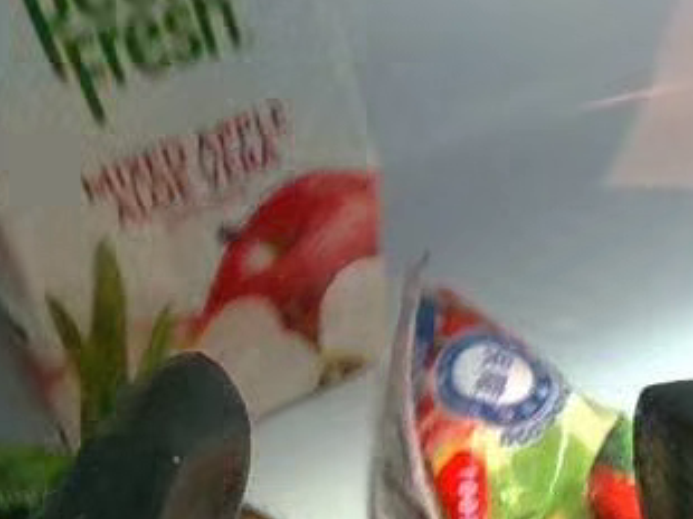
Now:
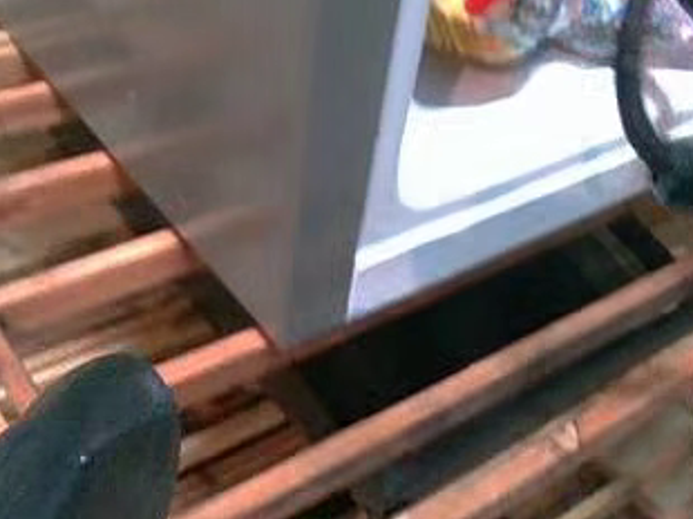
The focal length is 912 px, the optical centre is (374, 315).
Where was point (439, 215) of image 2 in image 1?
out of view
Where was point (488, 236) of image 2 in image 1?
out of view
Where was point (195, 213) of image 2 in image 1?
out of view
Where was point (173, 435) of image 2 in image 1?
on the gripper
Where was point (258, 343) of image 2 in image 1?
out of view
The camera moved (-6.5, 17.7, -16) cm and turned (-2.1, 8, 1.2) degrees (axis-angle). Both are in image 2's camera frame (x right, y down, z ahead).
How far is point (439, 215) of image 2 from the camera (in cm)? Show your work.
Same point in image 1: out of view, so can't triangulate
Depth ≈ 25.4 cm
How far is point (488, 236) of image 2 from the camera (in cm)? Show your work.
Same point in image 1: out of view, so can't triangulate
Depth ≈ 27.3 cm
